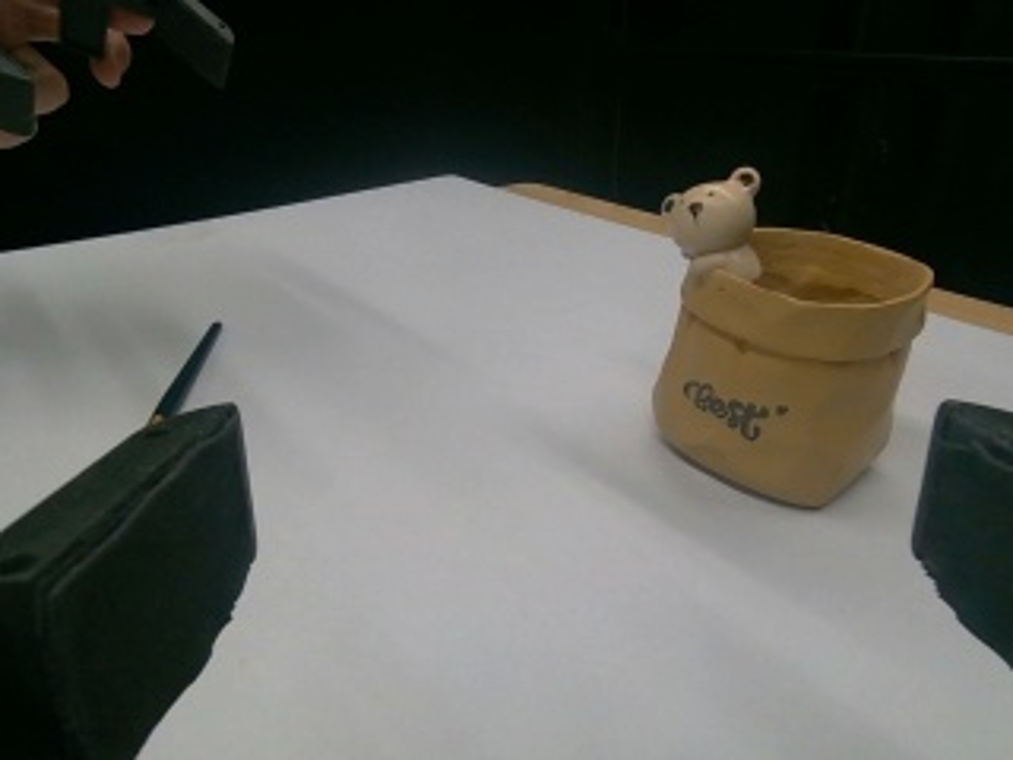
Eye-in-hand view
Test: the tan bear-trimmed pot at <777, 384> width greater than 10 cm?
nope
